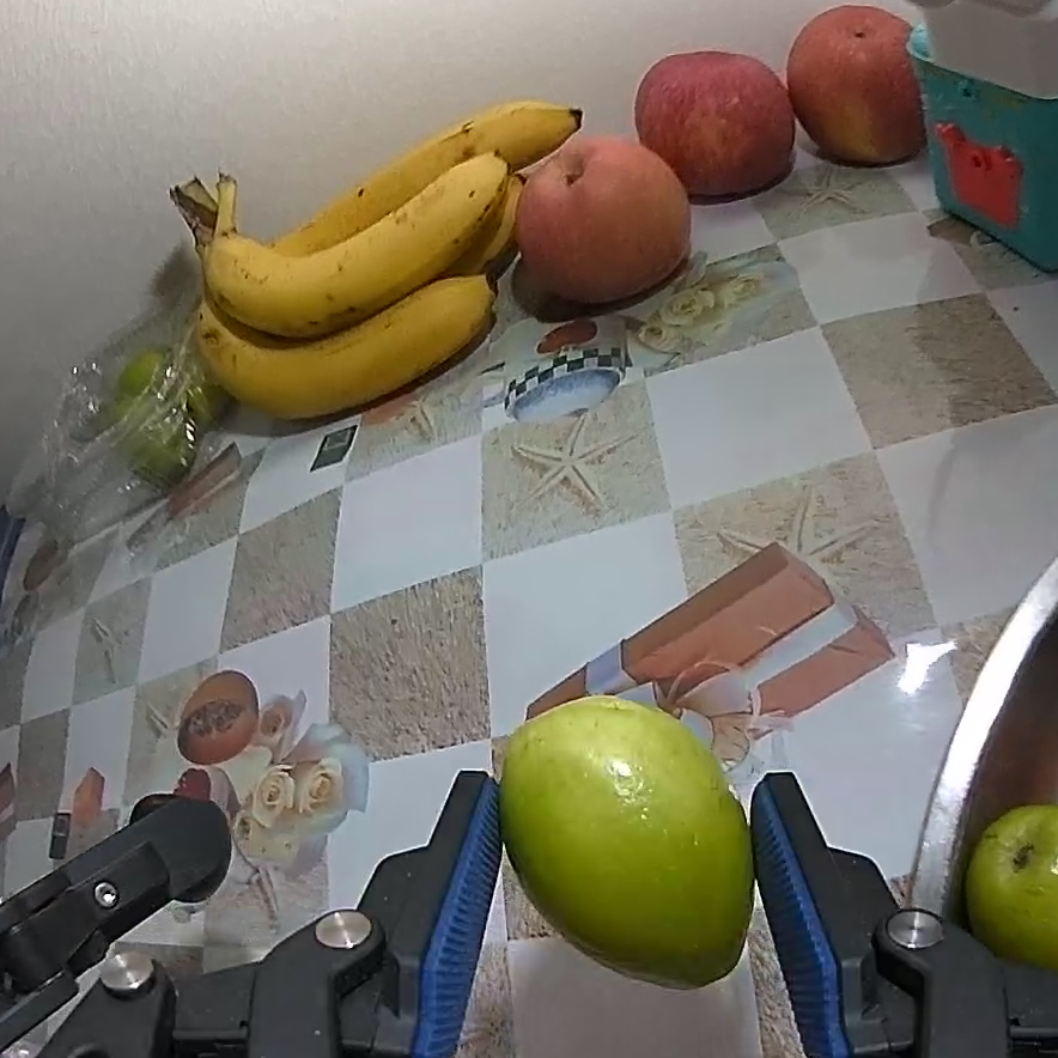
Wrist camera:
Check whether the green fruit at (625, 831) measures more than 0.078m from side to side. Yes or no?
No.
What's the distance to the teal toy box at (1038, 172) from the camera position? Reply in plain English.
I'd say 0.191m.
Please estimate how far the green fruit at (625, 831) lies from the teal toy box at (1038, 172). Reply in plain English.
~0.249m
